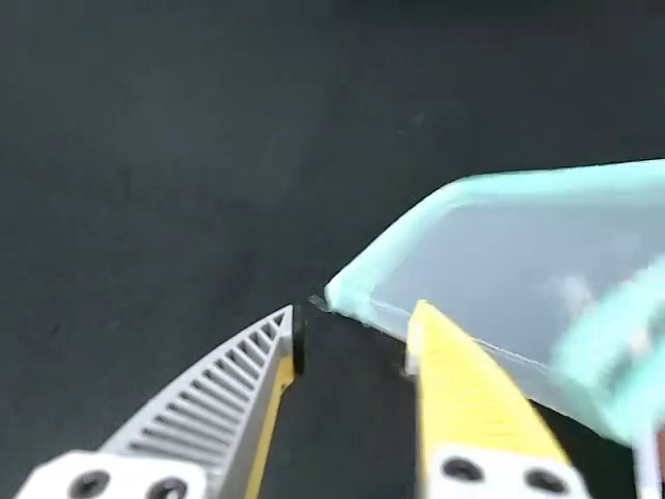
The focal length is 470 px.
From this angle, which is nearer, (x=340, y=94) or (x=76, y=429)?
(x=76, y=429)

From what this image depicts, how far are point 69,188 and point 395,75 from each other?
0.275m

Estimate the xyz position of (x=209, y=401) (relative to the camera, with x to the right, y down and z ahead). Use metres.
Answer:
(-0.022, 0.031, 0.092)

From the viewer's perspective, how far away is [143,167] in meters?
0.368

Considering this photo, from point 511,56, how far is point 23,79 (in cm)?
40.8

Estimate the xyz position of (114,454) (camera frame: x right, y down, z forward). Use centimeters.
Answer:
(-3.4, 3.5, 7.8)

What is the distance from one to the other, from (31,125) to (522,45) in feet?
1.348

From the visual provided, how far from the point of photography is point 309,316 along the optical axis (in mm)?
336

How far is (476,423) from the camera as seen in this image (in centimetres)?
8.7

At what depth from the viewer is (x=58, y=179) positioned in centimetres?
36.4

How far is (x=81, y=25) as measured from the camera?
406 millimetres

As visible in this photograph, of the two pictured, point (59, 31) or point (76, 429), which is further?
point (59, 31)

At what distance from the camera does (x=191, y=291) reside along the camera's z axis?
339 millimetres

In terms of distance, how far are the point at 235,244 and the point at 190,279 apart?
4.0cm

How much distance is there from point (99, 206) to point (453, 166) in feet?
0.900

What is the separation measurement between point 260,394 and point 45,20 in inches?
17.48

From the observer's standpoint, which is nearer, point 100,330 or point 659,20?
point 100,330

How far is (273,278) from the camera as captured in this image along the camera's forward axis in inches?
13.50

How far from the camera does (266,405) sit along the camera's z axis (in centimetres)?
10.1

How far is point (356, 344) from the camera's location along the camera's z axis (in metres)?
0.332

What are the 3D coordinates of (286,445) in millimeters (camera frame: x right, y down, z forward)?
(-23, 132, 310)
